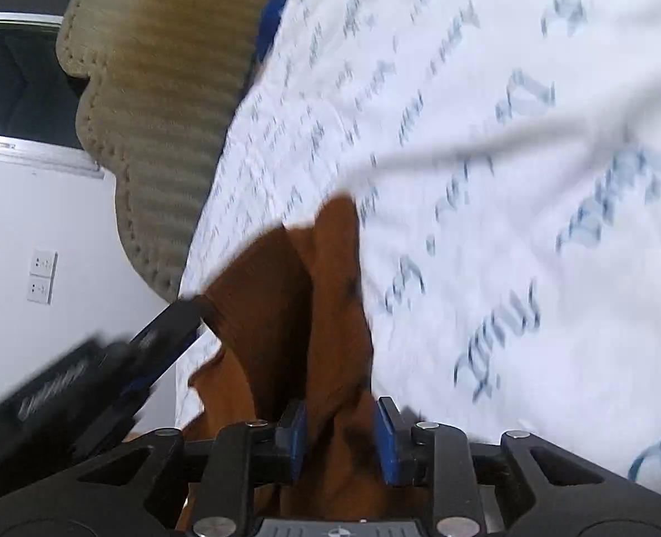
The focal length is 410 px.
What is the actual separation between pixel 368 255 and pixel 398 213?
0.030 metres

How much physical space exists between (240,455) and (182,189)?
1.350m

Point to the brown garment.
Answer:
[327,316]

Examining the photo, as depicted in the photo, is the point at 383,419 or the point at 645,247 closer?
the point at 645,247

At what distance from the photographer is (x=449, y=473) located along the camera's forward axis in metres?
0.069

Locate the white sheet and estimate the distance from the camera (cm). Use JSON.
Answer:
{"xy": [566, 160], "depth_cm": 12.1}

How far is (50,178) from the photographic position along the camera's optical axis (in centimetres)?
118.4

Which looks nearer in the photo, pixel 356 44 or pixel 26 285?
pixel 356 44

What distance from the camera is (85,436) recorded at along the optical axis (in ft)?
0.435

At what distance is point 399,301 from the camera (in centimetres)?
19.9

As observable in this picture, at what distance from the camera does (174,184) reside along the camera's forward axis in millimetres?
1292

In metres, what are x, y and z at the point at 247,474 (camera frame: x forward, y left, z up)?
(0.070, 0.016, -0.038)

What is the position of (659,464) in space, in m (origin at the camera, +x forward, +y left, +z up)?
(0.069, -0.082, -0.046)

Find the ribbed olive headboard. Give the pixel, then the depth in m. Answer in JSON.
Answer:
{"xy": [165, 77], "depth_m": 1.253}

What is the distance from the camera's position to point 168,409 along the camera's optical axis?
1313mm

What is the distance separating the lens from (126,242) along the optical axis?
125.1 centimetres

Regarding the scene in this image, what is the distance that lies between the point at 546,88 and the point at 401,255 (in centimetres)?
10.8

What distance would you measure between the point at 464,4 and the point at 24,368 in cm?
159.2

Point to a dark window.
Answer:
(4,83)

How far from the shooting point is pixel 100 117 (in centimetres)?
118.4

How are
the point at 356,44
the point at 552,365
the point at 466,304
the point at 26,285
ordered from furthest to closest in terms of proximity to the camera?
the point at 26,285, the point at 356,44, the point at 466,304, the point at 552,365
